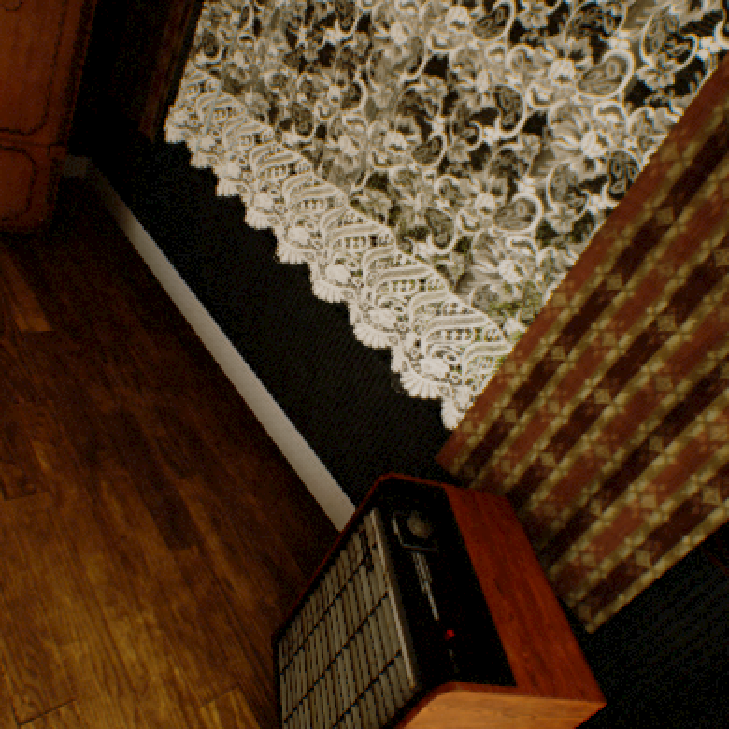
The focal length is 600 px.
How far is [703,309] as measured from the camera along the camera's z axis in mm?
1578

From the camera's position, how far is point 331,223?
277 centimetres

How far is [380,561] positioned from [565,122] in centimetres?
149

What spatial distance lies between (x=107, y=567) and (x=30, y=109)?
2.27m

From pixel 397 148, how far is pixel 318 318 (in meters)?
10.6

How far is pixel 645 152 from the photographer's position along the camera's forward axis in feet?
5.96

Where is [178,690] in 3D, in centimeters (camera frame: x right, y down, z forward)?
(-59, 102, 189)

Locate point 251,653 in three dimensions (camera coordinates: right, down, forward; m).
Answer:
(-0.40, 0.99, 2.09)

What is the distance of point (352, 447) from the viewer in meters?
2.62

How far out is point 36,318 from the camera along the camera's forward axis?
2.86 meters

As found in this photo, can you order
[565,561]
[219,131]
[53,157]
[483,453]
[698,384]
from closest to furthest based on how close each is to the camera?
[698,384]
[565,561]
[483,453]
[53,157]
[219,131]

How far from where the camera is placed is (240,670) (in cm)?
203

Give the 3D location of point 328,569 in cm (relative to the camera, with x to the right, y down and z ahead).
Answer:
(-12, 64, 192)

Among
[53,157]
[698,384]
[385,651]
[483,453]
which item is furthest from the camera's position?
[53,157]

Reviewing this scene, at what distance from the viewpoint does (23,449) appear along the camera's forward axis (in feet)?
7.46

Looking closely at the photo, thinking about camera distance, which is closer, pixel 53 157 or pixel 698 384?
pixel 698 384

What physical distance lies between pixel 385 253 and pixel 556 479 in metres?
5.58

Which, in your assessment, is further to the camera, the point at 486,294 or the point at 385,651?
the point at 486,294

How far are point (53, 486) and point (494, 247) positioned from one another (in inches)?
73.5

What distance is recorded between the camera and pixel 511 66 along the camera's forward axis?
81.4 inches

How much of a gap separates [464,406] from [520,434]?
1.37ft

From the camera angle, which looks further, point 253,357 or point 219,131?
point 219,131

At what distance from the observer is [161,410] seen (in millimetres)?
2780
